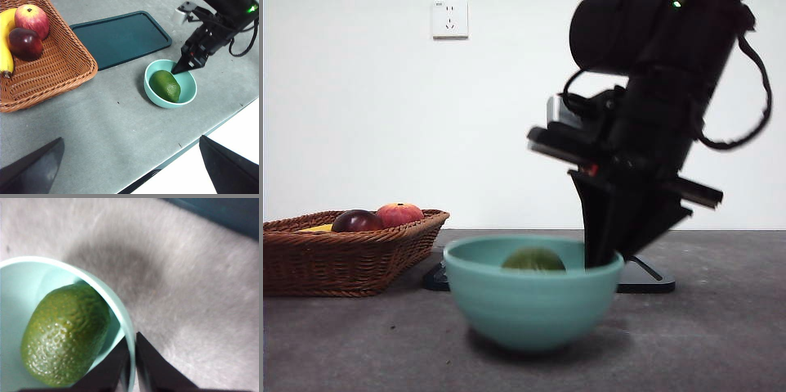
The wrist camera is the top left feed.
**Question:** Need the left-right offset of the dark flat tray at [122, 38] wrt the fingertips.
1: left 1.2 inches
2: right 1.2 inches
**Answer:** 1

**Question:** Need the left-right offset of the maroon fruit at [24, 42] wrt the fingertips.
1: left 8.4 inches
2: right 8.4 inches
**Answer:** 1

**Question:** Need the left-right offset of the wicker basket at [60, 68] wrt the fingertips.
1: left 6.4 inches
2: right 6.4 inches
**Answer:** 1

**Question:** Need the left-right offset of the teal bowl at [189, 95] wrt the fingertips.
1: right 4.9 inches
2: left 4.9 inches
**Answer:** 1

